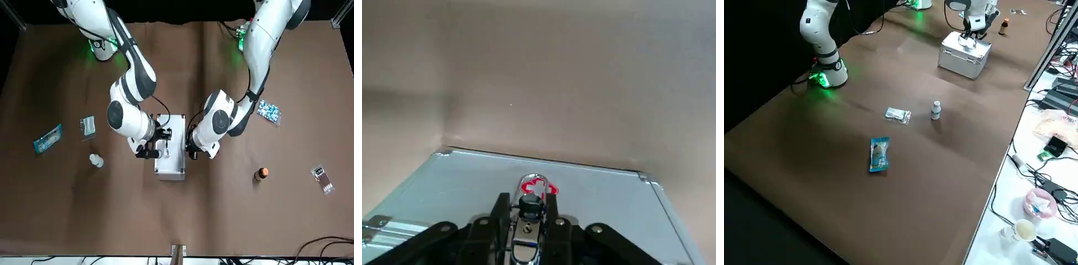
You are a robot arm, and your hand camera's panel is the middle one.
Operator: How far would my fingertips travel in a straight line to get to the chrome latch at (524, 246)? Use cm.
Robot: 3.2
